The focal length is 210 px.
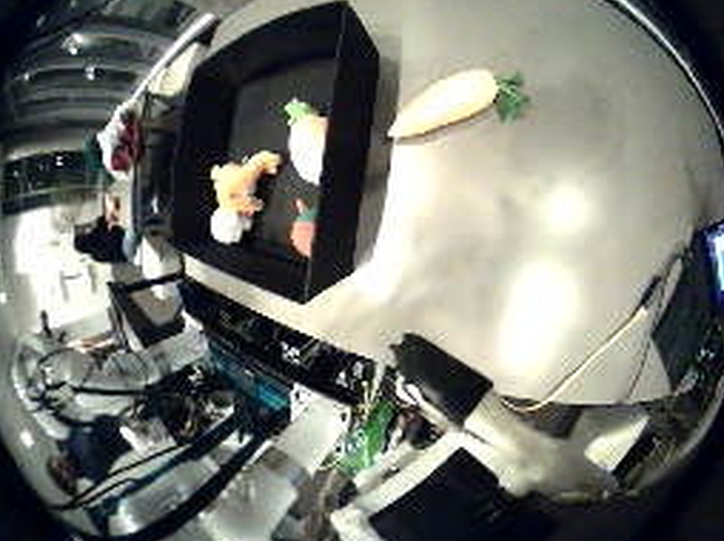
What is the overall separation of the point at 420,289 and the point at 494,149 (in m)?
0.235

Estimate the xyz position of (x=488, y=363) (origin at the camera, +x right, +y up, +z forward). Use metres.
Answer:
(0.210, -0.156, 0.313)

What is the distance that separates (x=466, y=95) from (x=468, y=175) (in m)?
0.109

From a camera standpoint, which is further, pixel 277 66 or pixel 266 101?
pixel 266 101

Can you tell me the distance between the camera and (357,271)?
366mm

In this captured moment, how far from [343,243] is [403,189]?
0.122m

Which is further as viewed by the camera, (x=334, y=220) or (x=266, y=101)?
(x=266, y=101)

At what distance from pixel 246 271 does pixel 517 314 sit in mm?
420

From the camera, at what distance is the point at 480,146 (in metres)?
0.252

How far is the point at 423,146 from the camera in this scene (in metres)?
0.282

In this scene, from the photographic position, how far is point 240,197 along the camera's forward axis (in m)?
0.347

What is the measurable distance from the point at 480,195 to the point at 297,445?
19.82 inches

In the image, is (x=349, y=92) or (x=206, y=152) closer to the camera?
(x=349, y=92)

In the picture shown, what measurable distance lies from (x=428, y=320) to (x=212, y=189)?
1.739ft

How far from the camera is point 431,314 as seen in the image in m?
0.334

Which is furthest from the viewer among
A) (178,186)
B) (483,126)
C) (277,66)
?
(178,186)

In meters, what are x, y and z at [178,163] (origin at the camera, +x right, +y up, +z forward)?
(-0.377, 0.215, 0.317)

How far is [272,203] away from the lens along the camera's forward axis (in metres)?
0.393

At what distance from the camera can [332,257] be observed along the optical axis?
281 millimetres

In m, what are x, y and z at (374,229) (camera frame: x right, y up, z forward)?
(0.021, 0.066, 0.338)

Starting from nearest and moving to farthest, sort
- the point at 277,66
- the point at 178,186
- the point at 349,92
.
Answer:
the point at 349,92, the point at 277,66, the point at 178,186

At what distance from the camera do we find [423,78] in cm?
25.1

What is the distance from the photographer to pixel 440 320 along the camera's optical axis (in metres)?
0.330
